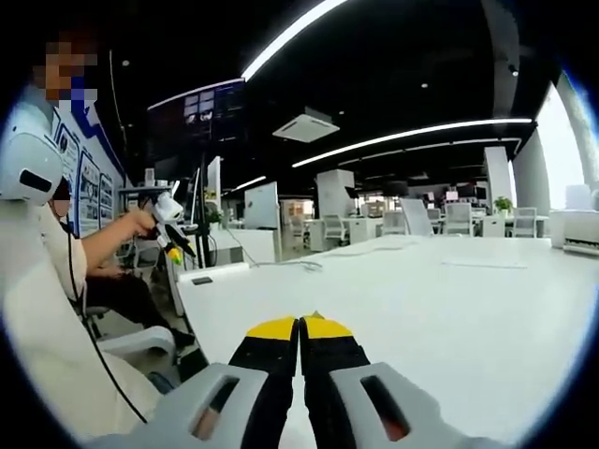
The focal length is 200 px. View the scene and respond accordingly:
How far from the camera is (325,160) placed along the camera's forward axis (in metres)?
4.657

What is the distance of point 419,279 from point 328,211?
4.602 m

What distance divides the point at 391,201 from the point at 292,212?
8.140 ft

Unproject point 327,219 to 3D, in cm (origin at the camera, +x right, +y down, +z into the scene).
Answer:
(60.1, -16.6, 420.9)

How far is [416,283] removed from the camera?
0.349 m

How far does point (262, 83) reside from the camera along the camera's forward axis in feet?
7.075

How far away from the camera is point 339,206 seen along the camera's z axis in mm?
4843

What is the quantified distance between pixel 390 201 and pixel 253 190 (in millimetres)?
3143

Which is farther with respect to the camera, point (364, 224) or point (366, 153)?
point (366, 153)

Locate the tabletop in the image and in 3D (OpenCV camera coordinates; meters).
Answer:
[449,309], at (0.233, 0.127, 0.219)

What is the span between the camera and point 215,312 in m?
0.286

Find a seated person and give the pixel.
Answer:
[41, 309]

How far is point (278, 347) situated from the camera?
0.073 m

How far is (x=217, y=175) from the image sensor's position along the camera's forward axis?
322.7 cm

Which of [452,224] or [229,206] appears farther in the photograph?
[229,206]

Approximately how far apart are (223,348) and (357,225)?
12.213ft

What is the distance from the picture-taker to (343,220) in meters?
3.958

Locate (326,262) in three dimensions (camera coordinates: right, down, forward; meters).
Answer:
(0.086, 0.112, 0.618)
